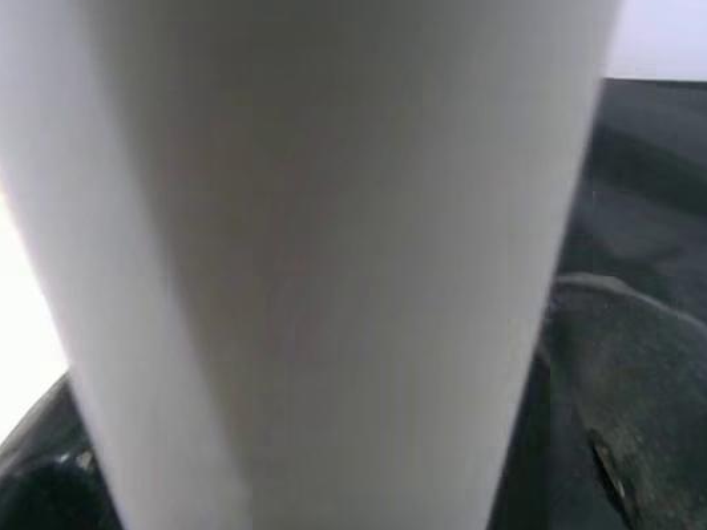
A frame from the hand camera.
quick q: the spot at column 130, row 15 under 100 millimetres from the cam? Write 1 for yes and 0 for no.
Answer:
1
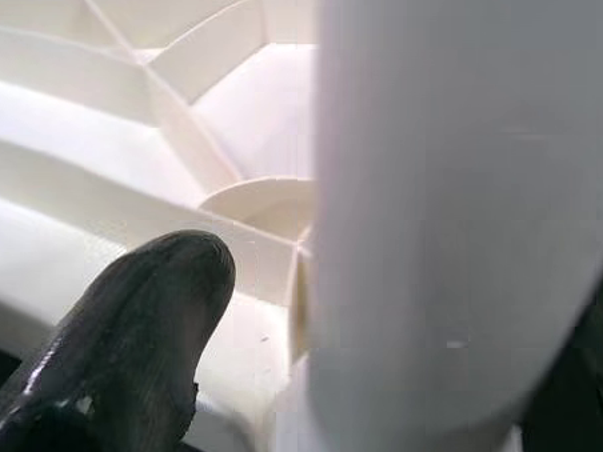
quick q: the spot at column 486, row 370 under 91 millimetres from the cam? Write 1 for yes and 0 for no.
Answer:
1
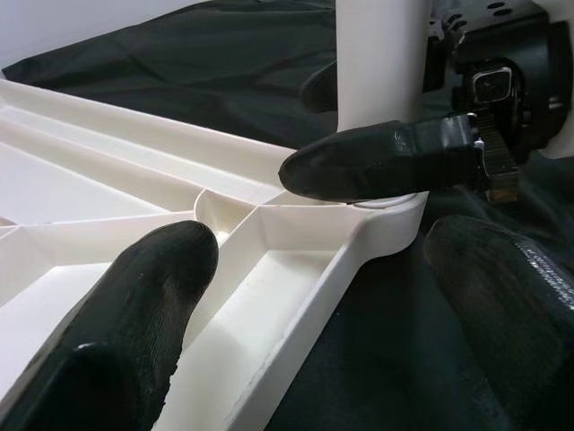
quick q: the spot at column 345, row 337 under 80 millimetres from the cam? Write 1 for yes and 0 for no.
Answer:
0
